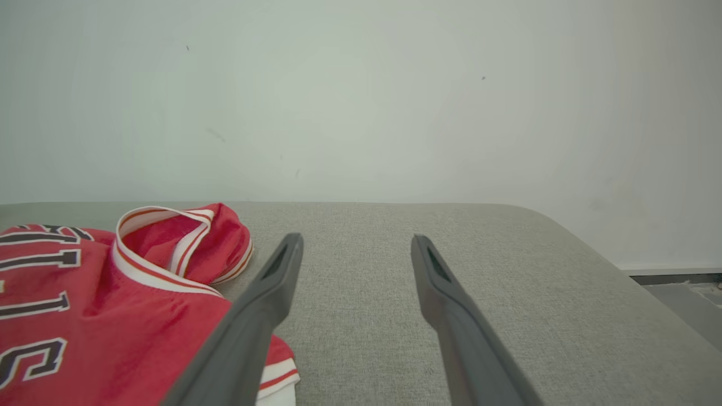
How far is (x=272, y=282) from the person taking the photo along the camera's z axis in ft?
0.286

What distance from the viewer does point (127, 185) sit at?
63.2 centimetres

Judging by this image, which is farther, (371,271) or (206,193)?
(206,193)

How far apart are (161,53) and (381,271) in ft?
1.974

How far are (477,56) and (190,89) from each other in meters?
0.570

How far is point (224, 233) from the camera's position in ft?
0.829

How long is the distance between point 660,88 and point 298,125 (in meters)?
0.769

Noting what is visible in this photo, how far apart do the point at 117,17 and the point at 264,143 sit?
1.134ft

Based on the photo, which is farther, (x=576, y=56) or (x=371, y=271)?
(x=576, y=56)

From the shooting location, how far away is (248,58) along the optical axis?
53.0 cm

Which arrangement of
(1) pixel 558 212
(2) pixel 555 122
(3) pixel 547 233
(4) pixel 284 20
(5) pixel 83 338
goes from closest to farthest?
(5) pixel 83 338 < (3) pixel 547 233 < (4) pixel 284 20 < (2) pixel 555 122 < (1) pixel 558 212

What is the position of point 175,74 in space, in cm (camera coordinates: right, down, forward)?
(-36.4, -29.6, 53.9)

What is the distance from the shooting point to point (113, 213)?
435 mm

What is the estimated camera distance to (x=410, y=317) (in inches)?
9.54

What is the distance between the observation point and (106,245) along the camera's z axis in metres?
0.208

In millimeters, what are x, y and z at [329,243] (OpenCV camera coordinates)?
(-38, 23, 334)

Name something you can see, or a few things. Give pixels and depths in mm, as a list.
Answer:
- jersey (113, 299): 187 mm

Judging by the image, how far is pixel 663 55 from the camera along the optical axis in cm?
52.5
